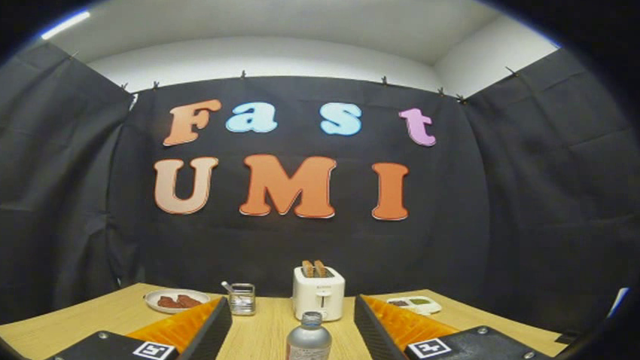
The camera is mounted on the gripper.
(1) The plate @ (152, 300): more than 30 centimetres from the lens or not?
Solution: yes
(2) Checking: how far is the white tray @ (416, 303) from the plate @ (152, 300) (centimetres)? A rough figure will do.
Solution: about 89 centimetres
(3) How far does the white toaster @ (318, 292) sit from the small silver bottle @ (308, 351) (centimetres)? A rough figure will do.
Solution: about 28 centimetres
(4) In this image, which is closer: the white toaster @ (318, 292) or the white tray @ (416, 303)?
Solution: the white toaster
